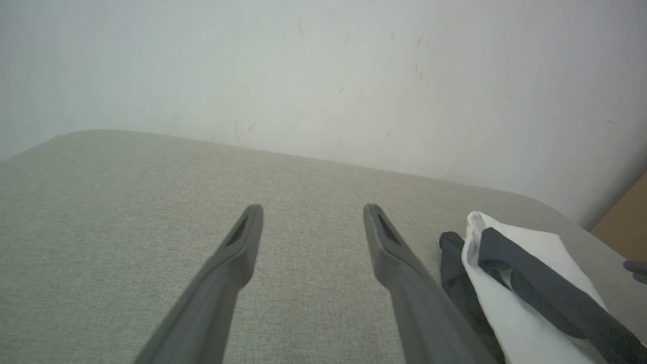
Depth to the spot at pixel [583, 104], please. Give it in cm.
Roughly 65.2 centimeters

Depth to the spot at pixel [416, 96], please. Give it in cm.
Roughly 61.3 centimeters

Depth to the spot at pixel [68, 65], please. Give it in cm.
Roughly 51.6 centimeters

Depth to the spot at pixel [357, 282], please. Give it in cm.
Roughly 23.9 centimeters

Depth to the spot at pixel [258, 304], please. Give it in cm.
Roughly 20.4 centimeters

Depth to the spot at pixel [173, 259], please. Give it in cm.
Roughly 22.0 centimeters

